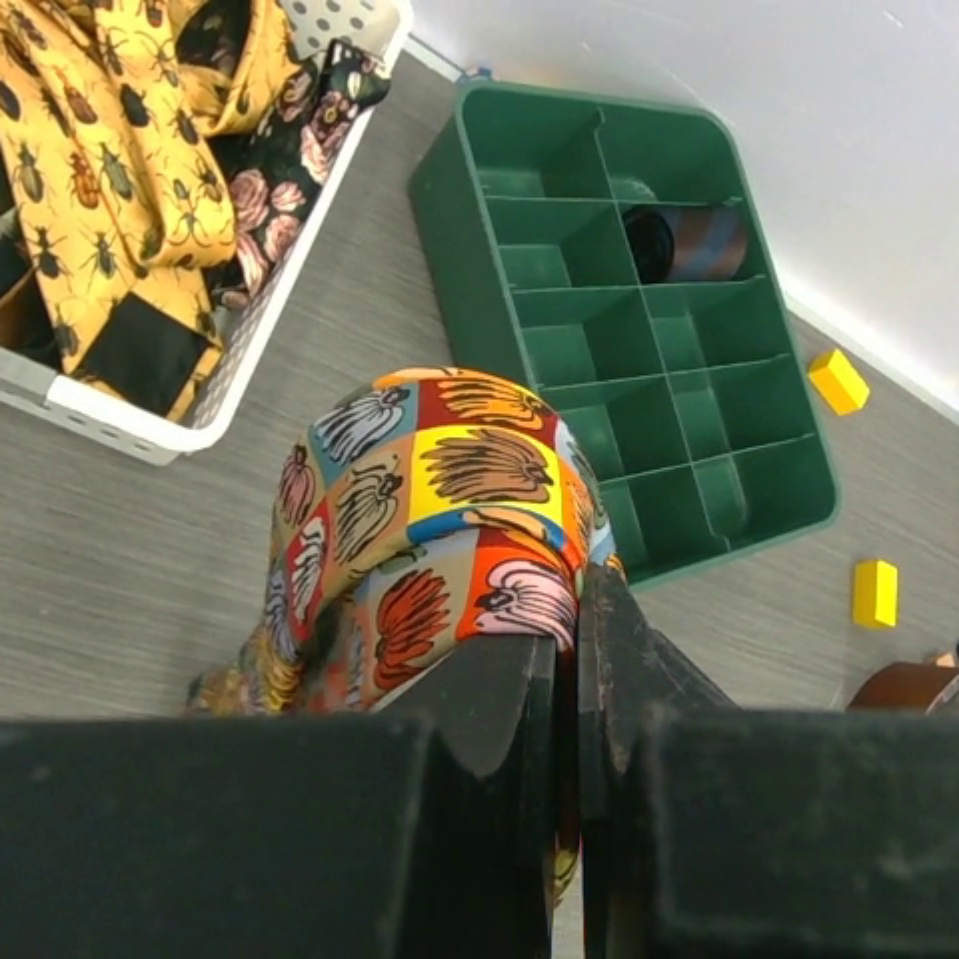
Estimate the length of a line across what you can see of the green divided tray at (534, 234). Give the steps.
Actual size ≈ 31.2 cm
Opposite edges: (546, 91), (689, 567)
Apparent size = √((689 - 546)² + (567 - 91)²) = 497 px
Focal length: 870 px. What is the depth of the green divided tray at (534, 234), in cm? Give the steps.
Distance = focal length × actual size / apparent size = 870 × 31.2 / 497 = 54.6 cm
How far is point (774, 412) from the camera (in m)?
0.626
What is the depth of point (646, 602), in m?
0.588
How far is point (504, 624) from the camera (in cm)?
11.1
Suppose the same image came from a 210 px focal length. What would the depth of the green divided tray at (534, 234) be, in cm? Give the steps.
Distance = focal length × actual size / apparent size = 210 × 31.2 / 497 = 13.2 cm
